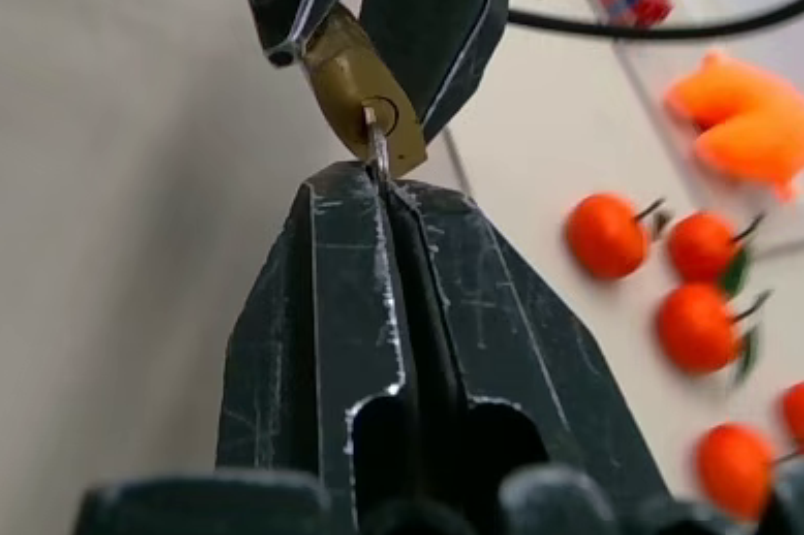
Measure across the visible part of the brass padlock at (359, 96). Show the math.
True span: about 1.1 cm
Edges: (327, 118), (391, 76)
Span in the image = sqrt((391 - 327)^2 + (118 - 76)^2) = 77 px
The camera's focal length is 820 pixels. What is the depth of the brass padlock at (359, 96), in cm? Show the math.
Depth = focal length * true span / span in the image = 820 * 1.1 / 77 = 11.7 cm
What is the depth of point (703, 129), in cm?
53.1
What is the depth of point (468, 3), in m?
0.16
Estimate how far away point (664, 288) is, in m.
0.42
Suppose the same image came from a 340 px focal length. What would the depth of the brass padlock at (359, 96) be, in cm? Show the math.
Depth = focal length * true span / span in the image = 340 * 1.1 / 77 = 4.9 cm
